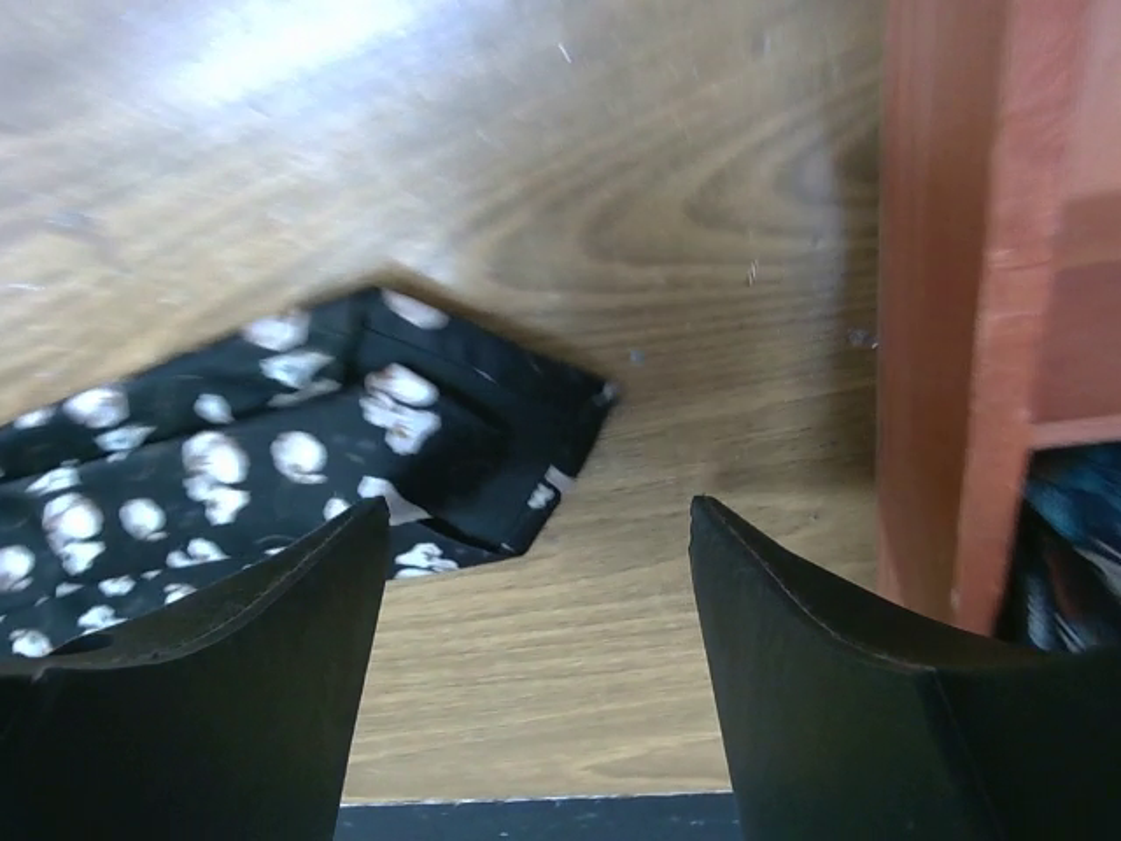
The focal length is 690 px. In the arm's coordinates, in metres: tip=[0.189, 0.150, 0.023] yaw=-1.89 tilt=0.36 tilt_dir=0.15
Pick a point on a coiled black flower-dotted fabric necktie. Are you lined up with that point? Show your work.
Coiled black flower-dotted fabric necktie: at (162, 480)
Where the gripper would land: (546, 485)
Error right in the image ≈ -0.096 m
Error up in the image ≈ -0.004 m
Image right, in the arm's axes = (cos(yaw), sin(yaw)) = (cos(-1.89), sin(-1.89)) = (-0.314, -0.949)
Image up, in the arm's axes = (-sin(yaw), cos(yaw)) = (0.949, -0.314)
Move = error right × image right + error up × image up = -0.096 × (-0.314, -0.949) + (-0.004) × (0.949, -0.314) = (0.026, 0.092) m
Target = tip + move = (0.189, 0.150) + (0.026, 0.092) = (0.215, 0.242) m
Distance to move = √(0.026² + 0.092²) = 0.096 m
Lined up (within 0.02 m)? 0.096 ≥ 0.02, so no
